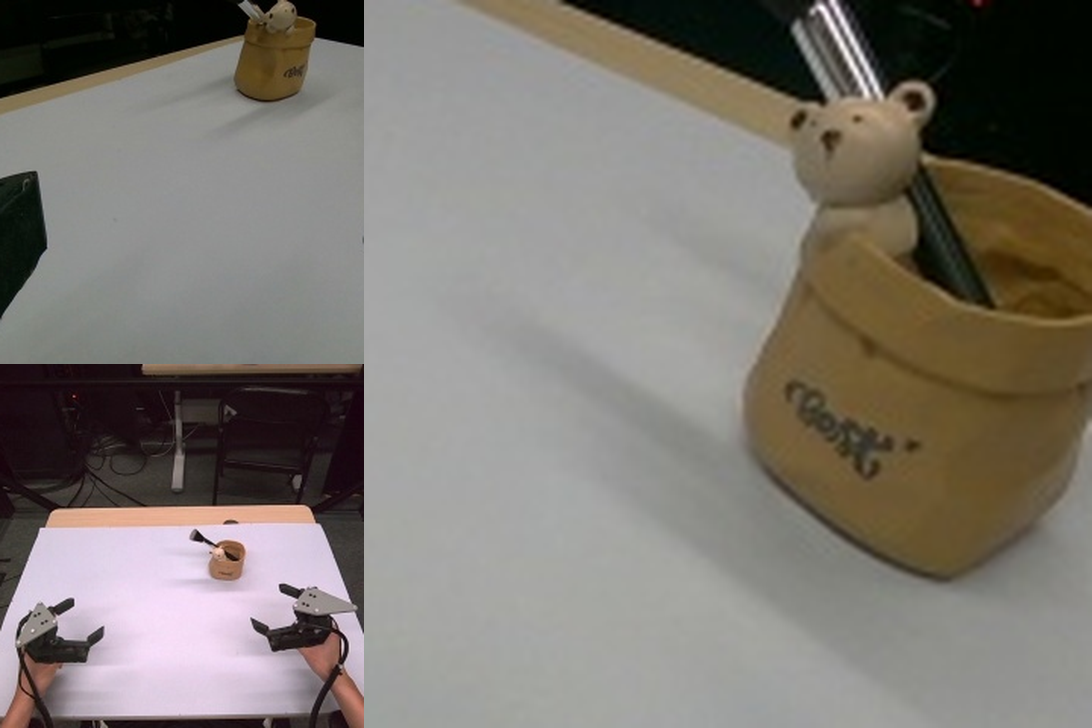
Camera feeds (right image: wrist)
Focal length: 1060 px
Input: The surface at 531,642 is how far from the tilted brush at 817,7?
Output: Estimated: 171 millimetres.
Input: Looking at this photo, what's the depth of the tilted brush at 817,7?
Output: 275 millimetres.
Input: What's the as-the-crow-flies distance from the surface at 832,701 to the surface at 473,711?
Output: Close to 78 millimetres.
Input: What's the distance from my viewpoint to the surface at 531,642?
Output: 229 millimetres from the camera.
